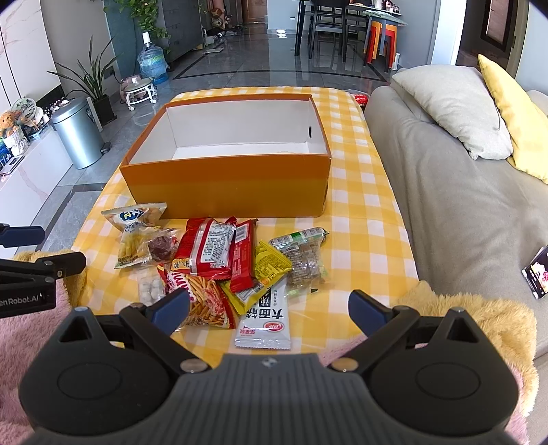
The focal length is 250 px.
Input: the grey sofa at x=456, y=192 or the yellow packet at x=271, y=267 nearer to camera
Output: the yellow packet
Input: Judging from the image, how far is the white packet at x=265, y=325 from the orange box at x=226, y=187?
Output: 188 mm
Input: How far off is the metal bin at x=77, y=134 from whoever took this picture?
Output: 1064 mm
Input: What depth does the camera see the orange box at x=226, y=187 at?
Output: 344 mm
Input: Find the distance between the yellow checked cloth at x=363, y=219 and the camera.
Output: 384 mm
